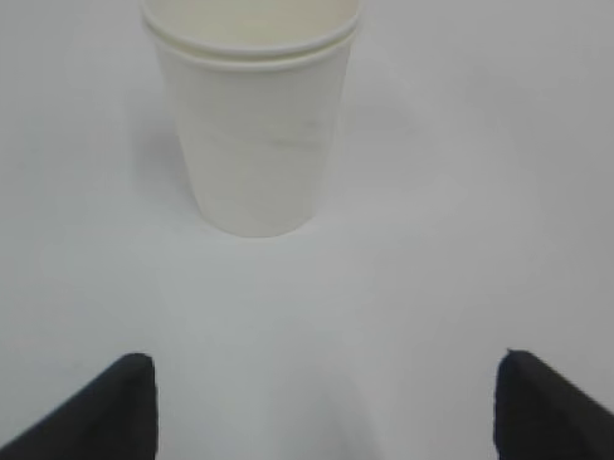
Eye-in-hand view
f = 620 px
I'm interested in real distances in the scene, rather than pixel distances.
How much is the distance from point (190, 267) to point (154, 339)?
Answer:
about 3.6 cm
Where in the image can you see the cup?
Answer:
(249, 88)
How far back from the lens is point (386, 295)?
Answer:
about 23.1 cm
